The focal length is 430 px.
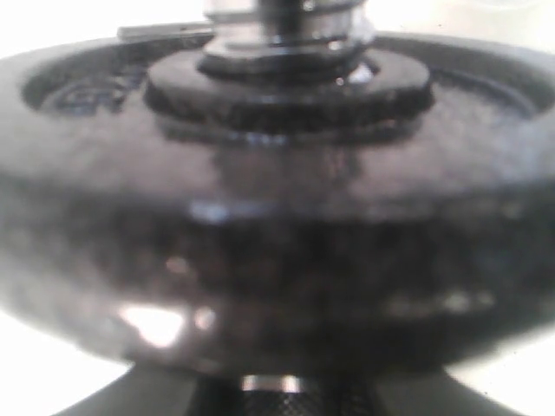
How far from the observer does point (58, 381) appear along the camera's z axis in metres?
0.21

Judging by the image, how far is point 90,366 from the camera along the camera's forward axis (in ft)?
0.69

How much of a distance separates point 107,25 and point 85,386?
0.551 ft

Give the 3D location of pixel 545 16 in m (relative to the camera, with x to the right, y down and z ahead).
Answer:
(0.117, -0.074, 0.186)

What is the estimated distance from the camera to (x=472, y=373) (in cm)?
18.2

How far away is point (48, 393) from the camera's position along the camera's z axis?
0.690 ft

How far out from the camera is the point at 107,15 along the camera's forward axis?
0.18 meters

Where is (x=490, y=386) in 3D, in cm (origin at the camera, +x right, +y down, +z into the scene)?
(9.1, 8.4, 18.3)

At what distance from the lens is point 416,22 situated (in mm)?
191

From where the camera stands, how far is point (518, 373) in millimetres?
182

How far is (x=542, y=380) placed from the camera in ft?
0.59

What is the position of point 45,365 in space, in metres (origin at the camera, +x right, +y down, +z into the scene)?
(-0.113, 0.087, 0.211)

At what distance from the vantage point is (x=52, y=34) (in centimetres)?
18.5
